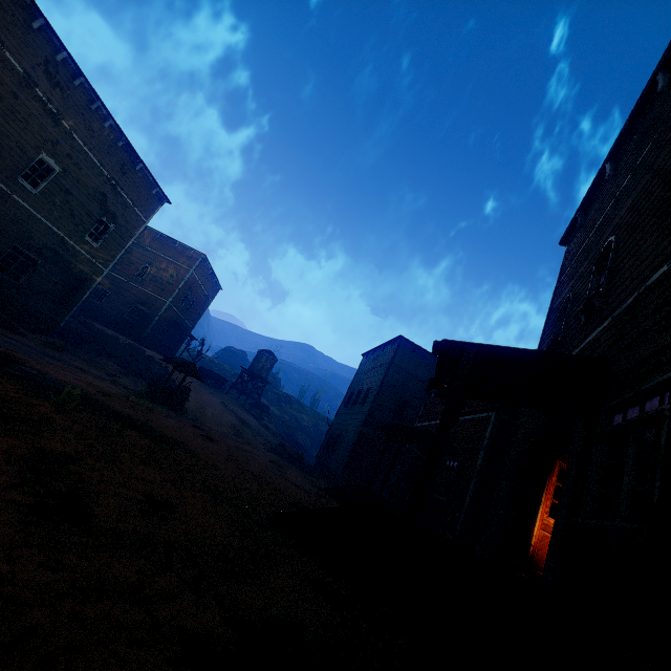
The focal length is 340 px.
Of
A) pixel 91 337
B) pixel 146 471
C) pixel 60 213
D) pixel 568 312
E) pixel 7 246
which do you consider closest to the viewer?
pixel 146 471

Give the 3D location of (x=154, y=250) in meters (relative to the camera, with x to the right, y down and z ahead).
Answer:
(-18.51, -8.75, 34.34)

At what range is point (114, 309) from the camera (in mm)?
32062

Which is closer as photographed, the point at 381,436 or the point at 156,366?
the point at 381,436

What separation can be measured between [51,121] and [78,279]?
7.78 m

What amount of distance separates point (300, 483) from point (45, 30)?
20.8 metres

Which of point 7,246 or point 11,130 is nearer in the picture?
point 11,130

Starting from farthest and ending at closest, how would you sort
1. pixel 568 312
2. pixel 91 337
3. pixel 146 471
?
pixel 91 337
pixel 568 312
pixel 146 471

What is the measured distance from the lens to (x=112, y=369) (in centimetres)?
2231

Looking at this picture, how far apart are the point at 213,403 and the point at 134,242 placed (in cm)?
2009

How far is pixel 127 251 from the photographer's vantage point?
3400cm

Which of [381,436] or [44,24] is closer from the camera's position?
[44,24]

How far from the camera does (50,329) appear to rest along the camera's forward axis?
18.8 m

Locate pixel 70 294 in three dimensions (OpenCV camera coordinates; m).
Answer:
(-14.94, -2.34, 18.94)

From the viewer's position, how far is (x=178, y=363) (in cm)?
1561

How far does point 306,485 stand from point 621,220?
40.0 feet

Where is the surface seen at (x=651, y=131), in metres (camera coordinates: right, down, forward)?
(6.33, -4.08, 6.71)

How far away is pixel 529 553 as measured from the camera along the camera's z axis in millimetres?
5520

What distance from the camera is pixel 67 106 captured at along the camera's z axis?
1534cm

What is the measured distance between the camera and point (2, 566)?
5.75ft

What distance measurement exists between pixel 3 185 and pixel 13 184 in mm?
356

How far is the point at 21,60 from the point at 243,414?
26.4 meters

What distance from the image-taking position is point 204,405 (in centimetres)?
2378
